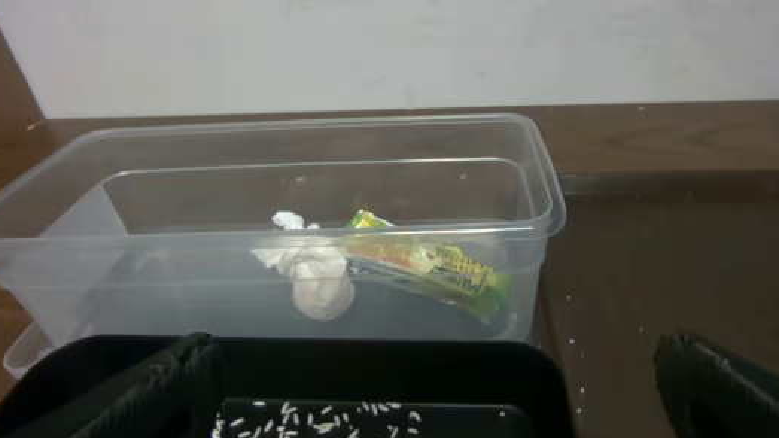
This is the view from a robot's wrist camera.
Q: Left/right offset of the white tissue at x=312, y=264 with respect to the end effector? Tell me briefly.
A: Laterally, the white tissue at x=312, y=264 lies away from the gripper tips by 0.061m left.
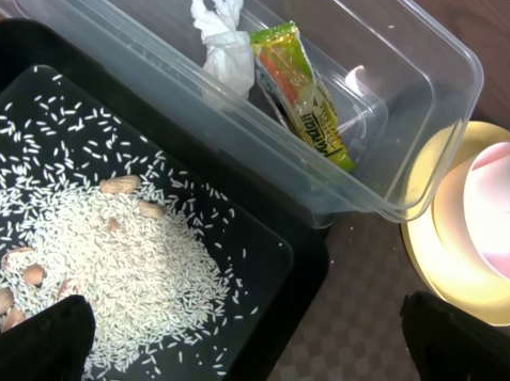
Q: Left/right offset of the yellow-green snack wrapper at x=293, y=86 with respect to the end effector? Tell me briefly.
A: Laterally, the yellow-green snack wrapper at x=293, y=86 lies away from the gripper tips by 0.039m right.
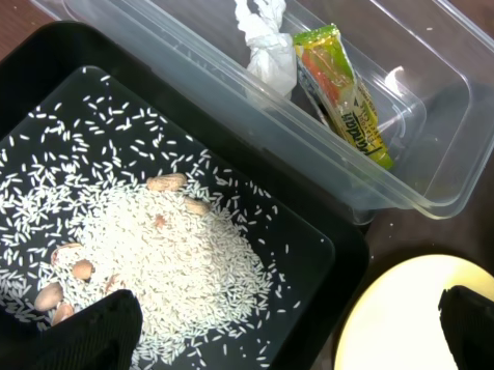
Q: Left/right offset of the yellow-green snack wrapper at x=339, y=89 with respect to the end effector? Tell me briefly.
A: Laterally, the yellow-green snack wrapper at x=339, y=89 lies away from the gripper tips by 0.044m right.
